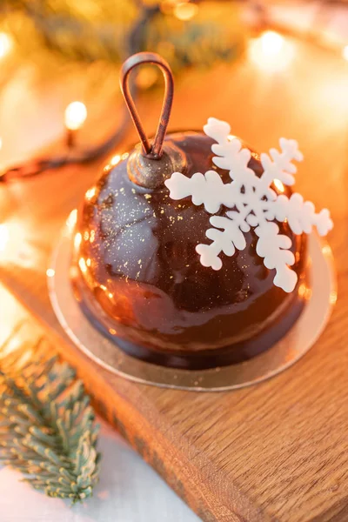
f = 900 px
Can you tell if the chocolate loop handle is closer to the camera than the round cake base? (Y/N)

Y

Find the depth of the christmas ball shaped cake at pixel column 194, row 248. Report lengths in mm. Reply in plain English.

As far as I can tell, the christmas ball shaped cake at pixel column 194, row 248 is 255 mm from the camera.

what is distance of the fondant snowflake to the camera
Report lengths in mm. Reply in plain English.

In camera coordinates, the fondant snowflake has a depth of 259 mm.

